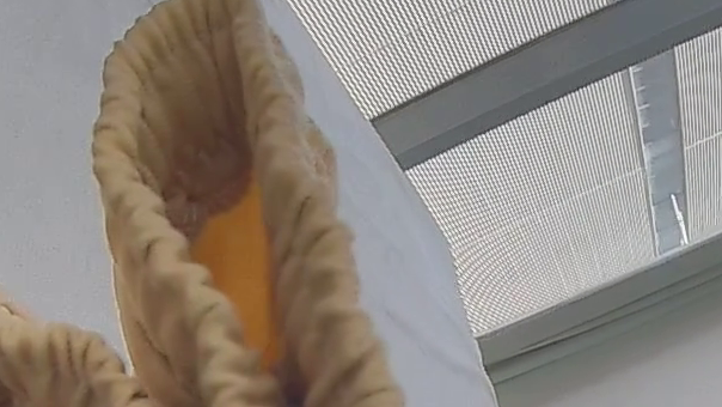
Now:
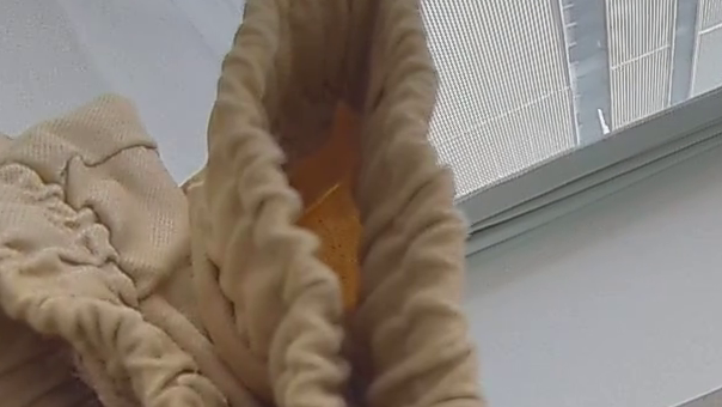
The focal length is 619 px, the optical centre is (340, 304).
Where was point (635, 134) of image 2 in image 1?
[699, 253]
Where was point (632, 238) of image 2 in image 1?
[695, 350]
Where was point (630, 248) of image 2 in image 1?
[692, 359]
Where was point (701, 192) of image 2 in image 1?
out of view
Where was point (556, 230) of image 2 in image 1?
[624, 342]
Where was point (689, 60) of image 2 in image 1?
out of view
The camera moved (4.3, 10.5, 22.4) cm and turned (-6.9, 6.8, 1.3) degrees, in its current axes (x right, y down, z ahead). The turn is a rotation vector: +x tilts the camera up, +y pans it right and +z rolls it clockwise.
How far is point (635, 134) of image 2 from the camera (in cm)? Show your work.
In image 1: (699, 253)
Lens distortion: too large to triangulate
Estimated depth ≈ 183.7 cm
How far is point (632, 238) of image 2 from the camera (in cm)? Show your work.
In image 1: (695, 350)
Lens distortion: too large to triangulate
Estimated depth ≈ 192.8 cm
